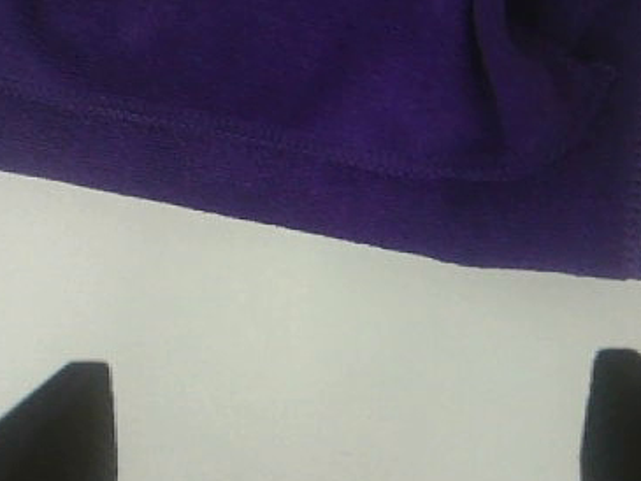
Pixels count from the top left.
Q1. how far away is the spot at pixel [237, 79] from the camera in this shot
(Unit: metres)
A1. about 0.228 metres

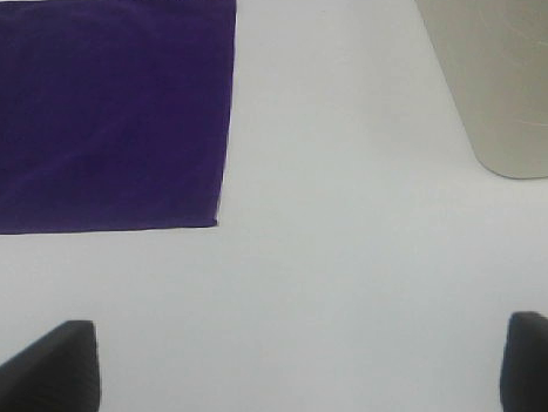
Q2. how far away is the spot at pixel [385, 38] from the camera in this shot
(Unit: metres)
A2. about 0.584 metres

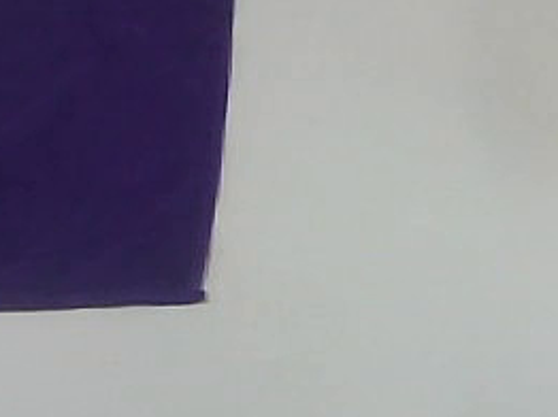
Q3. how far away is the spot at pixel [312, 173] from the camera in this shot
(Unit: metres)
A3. about 0.485 metres

